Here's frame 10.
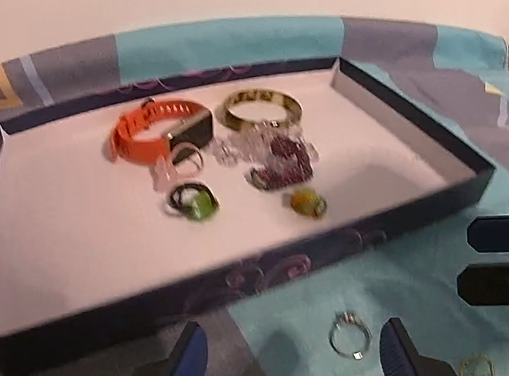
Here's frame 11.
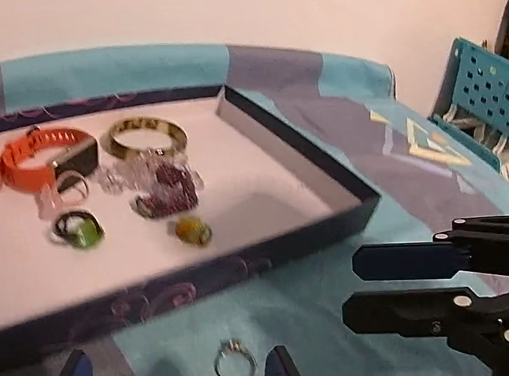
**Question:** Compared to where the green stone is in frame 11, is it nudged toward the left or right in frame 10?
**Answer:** Right.

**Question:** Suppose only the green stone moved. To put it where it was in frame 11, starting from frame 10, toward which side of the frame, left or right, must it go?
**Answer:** Left.

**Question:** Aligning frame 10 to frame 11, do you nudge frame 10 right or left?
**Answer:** Left.

